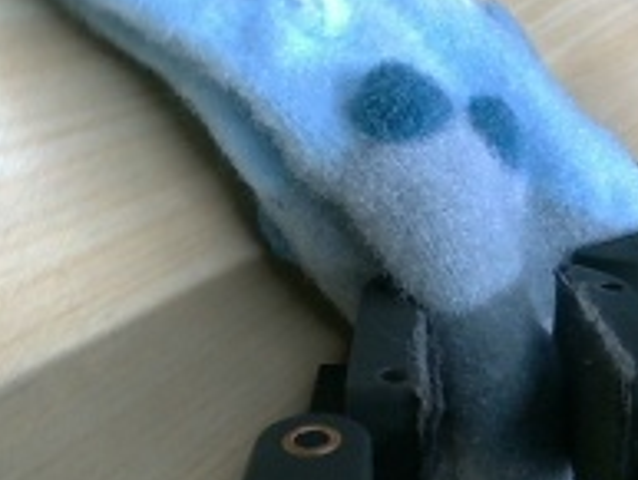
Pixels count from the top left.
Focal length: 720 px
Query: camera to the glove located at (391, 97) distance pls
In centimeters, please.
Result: Close to 8.9 centimetres.
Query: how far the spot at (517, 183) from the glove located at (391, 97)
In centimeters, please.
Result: 2.5 centimetres
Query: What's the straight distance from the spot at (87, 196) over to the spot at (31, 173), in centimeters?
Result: Around 0.7 centimetres.
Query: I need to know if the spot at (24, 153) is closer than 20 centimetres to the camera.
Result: yes
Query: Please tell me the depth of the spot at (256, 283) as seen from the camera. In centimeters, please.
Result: About 11.6 centimetres.
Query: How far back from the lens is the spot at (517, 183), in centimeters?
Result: Approximately 10.2 centimetres.
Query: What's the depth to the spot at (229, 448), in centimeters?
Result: Around 10.3 centimetres.
